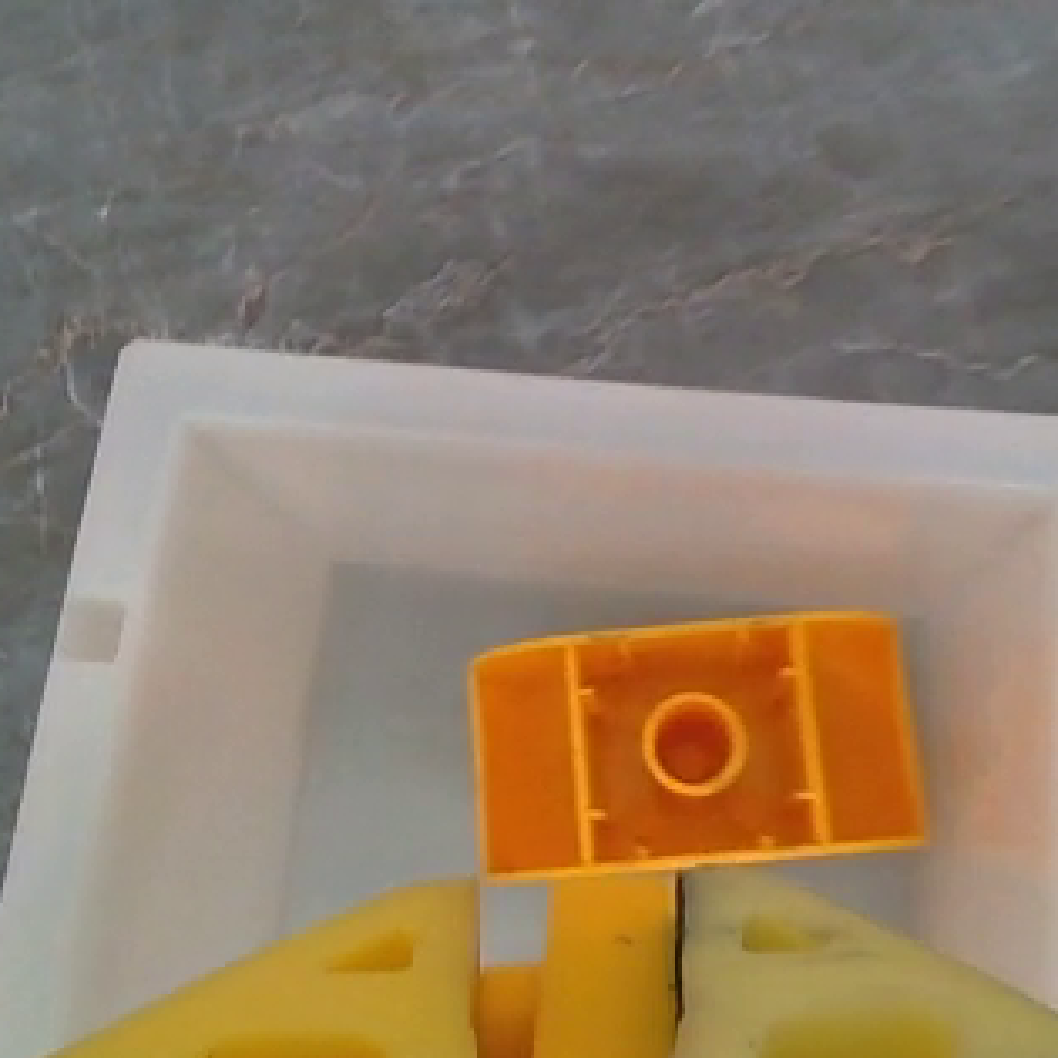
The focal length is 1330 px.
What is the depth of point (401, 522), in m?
0.186
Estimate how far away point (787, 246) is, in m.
0.243
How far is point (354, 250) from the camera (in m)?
0.247
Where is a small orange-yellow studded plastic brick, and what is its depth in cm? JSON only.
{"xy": [730, 740], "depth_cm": 17.4}
